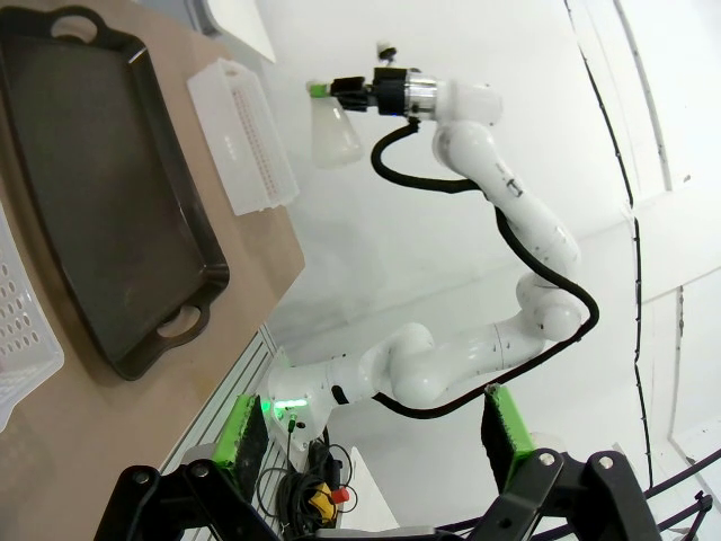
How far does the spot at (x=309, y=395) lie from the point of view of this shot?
36.0 inches

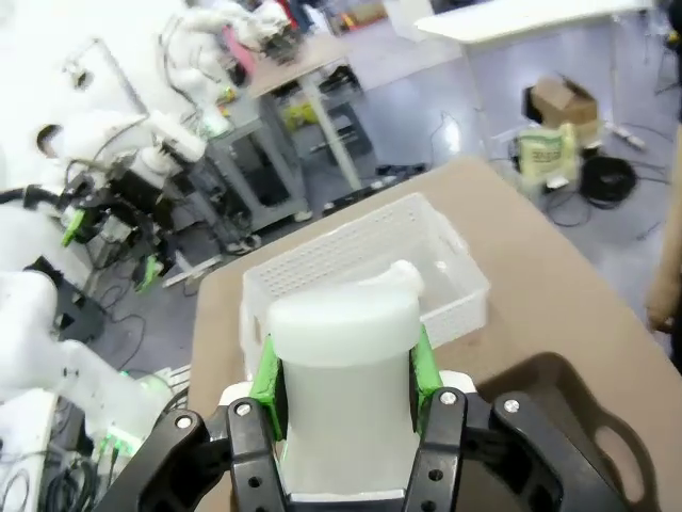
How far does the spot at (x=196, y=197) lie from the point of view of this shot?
84.0 inches

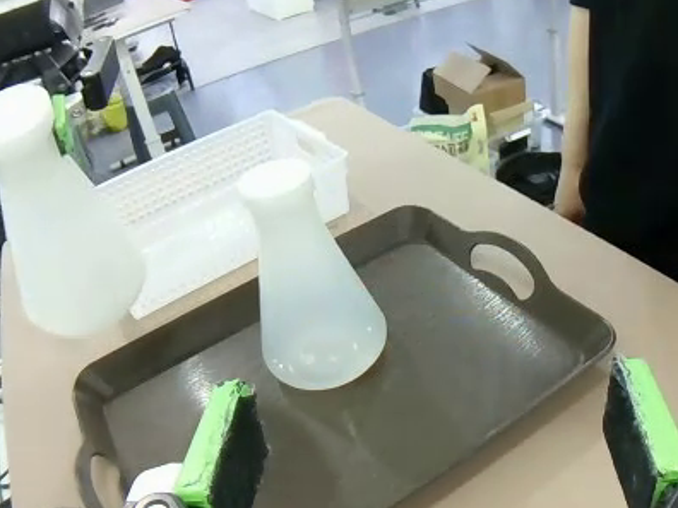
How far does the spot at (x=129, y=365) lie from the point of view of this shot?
21.4 inches

